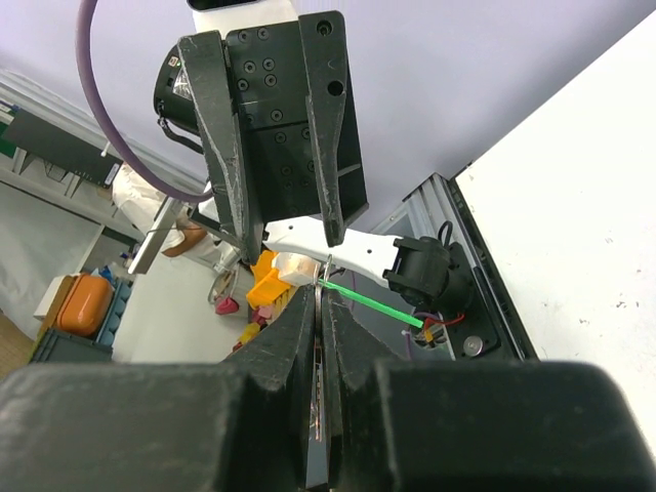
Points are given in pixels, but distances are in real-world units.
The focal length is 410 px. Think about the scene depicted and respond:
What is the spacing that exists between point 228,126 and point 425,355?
539 millimetres

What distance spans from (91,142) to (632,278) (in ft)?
2.685

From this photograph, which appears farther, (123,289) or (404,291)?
(123,289)

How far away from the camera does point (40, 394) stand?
3.2 centimetres

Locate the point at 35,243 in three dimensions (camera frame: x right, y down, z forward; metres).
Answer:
(-2.015, -0.008, 2.767)

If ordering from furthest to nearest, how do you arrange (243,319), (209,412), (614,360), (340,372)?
(243,319)
(614,360)
(340,372)
(209,412)

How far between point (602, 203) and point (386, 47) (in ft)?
1.263

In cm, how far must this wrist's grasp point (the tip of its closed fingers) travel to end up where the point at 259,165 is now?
9.4

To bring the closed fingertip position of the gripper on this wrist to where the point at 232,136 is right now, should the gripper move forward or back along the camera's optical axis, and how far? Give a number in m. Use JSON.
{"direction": "forward", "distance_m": 0.033}

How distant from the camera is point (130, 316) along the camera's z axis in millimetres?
2571

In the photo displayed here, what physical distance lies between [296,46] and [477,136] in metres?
0.636

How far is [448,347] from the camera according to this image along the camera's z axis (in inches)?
23.60

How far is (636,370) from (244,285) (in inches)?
107.80

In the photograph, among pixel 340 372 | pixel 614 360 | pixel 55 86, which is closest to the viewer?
pixel 340 372

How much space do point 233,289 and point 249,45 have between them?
2820 mm

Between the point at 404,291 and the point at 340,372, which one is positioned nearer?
the point at 340,372

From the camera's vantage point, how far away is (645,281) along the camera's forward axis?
0.432 metres

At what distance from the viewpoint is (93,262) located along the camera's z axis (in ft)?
9.742

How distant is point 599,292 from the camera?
46.6 centimetres

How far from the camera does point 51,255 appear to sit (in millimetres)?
2787

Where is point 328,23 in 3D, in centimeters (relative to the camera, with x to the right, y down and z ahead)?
(0.1, -10.8, 19.5)

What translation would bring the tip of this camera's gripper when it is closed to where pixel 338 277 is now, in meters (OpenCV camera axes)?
(0.032, 0.056, 0.779)

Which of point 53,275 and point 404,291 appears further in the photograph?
point 53,275

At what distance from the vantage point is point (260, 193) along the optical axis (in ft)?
0.720

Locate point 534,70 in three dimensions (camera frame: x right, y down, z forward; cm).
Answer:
(34.8, -29.1, 66.6)

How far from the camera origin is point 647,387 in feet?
1.284

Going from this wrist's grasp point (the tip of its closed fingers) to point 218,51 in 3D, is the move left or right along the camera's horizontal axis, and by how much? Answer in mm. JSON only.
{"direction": "left", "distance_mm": 49}
